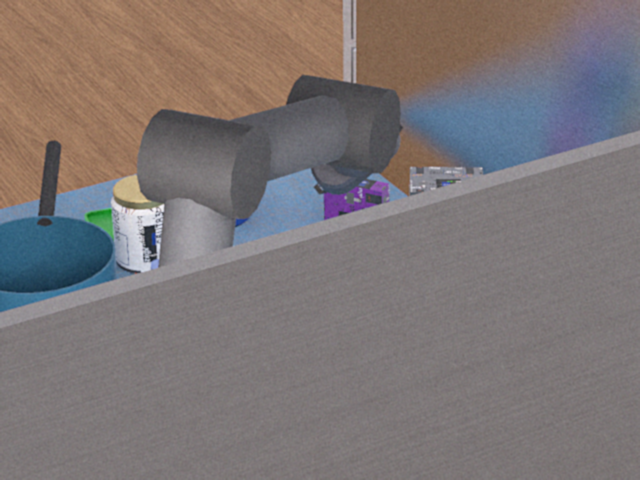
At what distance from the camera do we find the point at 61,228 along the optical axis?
242.6cm

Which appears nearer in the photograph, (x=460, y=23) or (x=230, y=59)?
(x=460, y=23)

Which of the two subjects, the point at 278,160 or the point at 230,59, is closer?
the point at 278,160

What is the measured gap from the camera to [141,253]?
2483 millimetres

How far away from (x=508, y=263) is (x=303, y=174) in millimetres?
1250

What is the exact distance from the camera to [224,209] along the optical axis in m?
1.849

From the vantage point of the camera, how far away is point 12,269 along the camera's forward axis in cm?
244.1

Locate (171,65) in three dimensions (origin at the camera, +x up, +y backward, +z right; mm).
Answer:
(462, -4807, -393)

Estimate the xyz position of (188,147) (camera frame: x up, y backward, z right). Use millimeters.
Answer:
(94, -1843, -133)

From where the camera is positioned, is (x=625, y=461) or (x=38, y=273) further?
(x=38, y=273)

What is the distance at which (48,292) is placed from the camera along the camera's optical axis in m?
2.252

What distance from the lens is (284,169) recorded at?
6.398 ft

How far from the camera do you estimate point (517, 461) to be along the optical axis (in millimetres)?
1648

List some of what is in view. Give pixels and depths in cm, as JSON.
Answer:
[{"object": "jar", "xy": [135, 226], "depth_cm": 246.2}]

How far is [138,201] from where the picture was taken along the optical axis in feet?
8.029

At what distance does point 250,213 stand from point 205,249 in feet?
0.201

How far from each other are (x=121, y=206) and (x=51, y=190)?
98 millimetres

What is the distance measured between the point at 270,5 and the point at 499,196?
3728 mm
